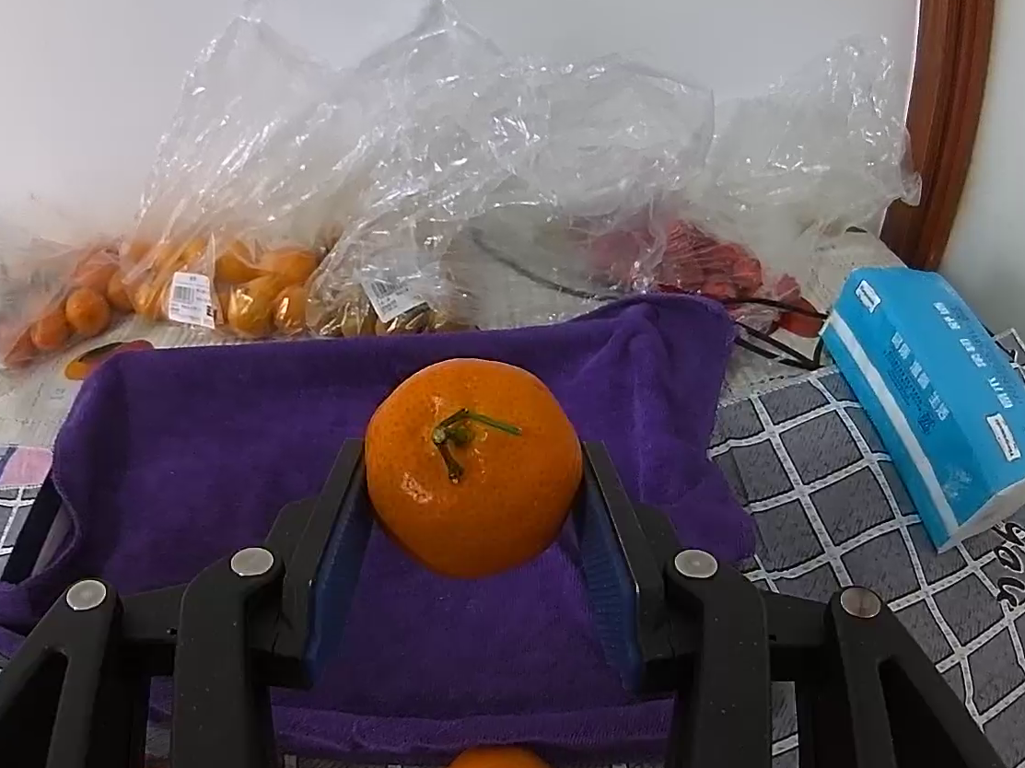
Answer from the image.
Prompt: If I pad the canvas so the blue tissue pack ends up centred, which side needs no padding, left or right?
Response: Left.

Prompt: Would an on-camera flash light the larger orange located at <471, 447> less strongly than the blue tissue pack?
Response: No.

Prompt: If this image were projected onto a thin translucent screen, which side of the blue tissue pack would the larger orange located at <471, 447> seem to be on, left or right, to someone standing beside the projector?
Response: Left.

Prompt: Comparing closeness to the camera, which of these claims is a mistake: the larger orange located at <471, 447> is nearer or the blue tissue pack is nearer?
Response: The blue tissue pack is nearer.

